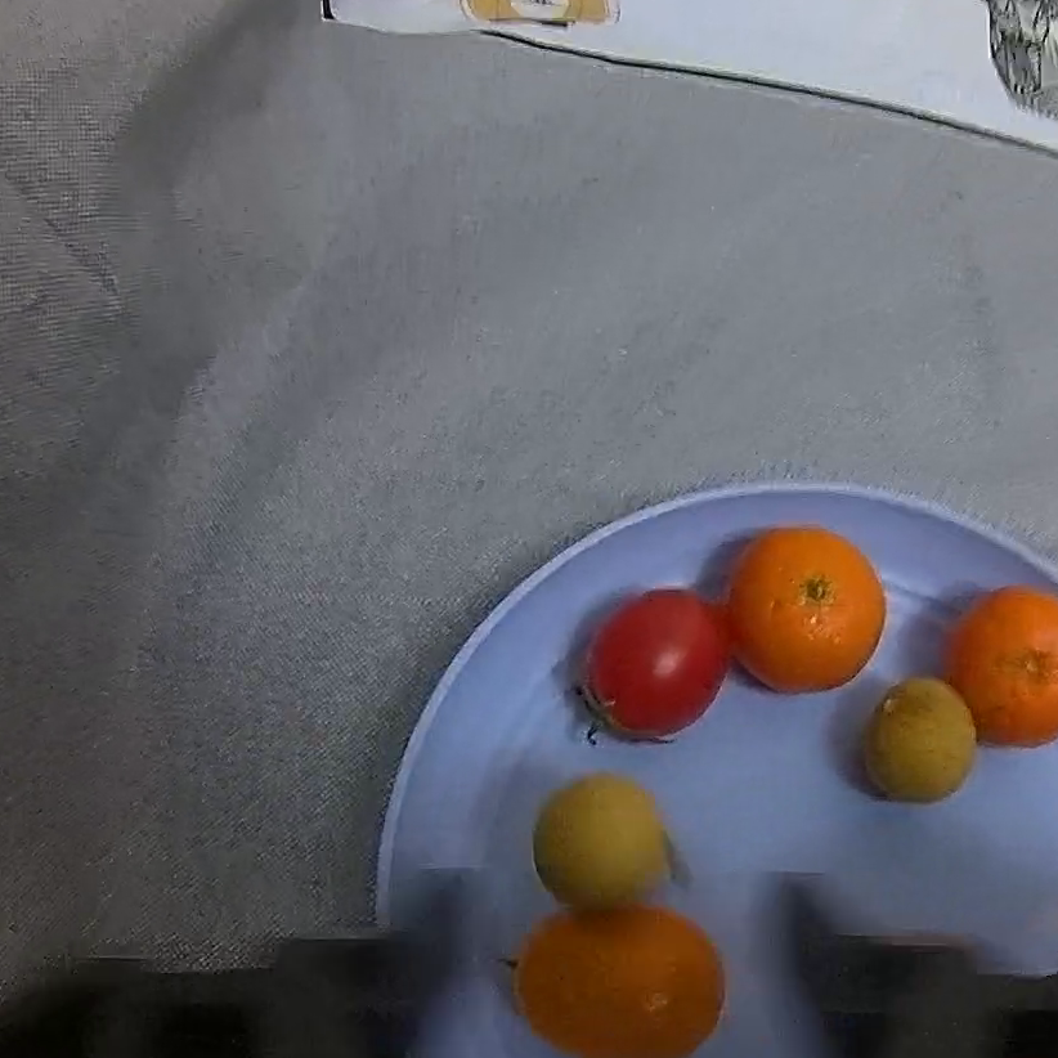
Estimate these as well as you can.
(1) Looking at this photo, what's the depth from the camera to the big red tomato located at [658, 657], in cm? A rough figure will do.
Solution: 20
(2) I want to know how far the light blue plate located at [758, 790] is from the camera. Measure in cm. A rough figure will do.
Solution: 21
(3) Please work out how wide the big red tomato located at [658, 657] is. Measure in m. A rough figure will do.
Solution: 0.03
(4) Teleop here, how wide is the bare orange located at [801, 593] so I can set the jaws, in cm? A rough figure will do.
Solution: 4
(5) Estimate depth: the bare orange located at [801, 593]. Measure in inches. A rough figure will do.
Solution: 8
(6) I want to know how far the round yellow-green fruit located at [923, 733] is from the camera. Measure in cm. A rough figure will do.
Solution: 20
